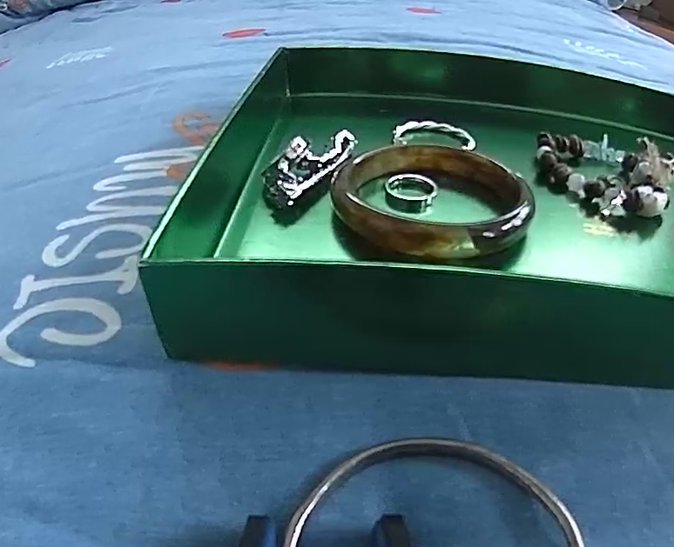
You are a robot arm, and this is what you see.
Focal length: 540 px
Relative to the spot at (421, 476), the spot at (299, 75) is further back by nineteen centimetres.
Between the spot at (441, 171) and the spot at (75, 501), the more distant from the lens is the spot at (441, 171).
The distance from the spot at (421, 476) to the spot at (511, 474) is two centimetres.
The Euclidean distance from the spot at (623, 366) to the spot at (441, 171) measures twelve centimetres.
Of the pair the spot at (623, 366) and the spot at (33, 498), the one farther out is the spot at (623, 366).
The camera is separated from the spot at (511, 474) by twelve centimetres.
